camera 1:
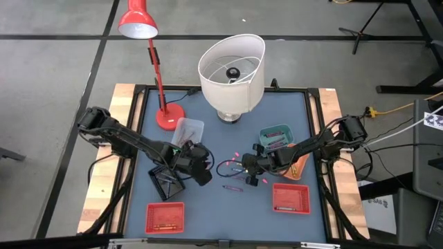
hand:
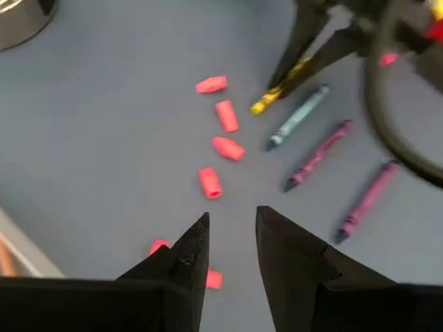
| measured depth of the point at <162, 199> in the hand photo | 0.223 m |
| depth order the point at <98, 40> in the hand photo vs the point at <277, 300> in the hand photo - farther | The point at <98, 40> in the hand photo |
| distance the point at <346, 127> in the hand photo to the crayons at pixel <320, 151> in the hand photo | 0.037 m |
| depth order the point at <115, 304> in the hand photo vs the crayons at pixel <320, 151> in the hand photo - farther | The crayons at pixel <320, 151> in the hand photo |
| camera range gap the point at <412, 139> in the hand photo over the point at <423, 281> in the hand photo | 0.047 m |
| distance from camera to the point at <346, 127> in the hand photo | 0.267 m |
